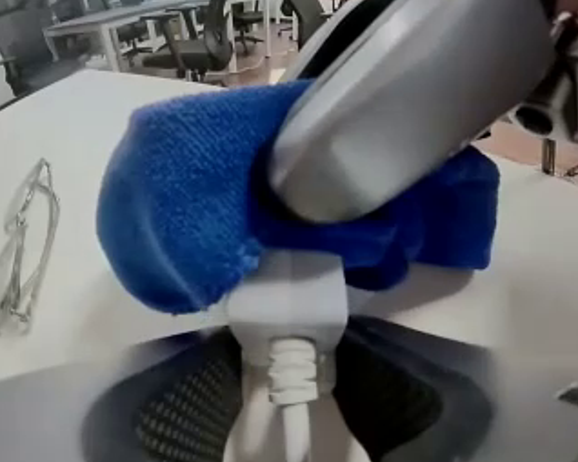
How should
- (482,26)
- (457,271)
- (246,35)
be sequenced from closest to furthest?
(482,26) → (457,271) → (246,35)

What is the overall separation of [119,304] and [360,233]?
119mm

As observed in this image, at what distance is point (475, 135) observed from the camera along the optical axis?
2.41 inches

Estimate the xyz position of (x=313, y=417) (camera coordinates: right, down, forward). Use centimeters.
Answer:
(1.0, 7.2, 9.8)

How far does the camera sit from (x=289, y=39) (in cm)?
324.6

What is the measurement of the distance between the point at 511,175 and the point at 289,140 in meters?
0.24

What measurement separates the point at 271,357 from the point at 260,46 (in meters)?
3.82

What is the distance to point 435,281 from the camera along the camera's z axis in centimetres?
13.8

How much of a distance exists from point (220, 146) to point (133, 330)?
3.99 inches

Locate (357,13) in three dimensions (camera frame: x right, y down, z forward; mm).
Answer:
(31, -95, 96)

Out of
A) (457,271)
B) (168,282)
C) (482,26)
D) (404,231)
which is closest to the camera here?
(482,26)

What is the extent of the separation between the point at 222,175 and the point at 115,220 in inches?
1.24

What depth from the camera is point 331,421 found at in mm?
97

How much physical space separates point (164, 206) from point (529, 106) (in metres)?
0.16

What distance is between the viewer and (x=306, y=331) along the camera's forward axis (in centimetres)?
6.6

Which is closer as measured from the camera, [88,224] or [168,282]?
[168,282]

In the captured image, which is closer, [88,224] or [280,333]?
[280,333]

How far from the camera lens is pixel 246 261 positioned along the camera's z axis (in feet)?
0.25

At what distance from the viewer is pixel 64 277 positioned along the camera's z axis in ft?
0.42

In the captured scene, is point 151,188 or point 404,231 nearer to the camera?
point 151,188

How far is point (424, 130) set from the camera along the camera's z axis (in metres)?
0.06

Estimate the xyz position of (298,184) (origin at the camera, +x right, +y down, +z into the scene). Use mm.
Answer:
(3, -12, 68)

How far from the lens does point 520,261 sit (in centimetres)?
14.3
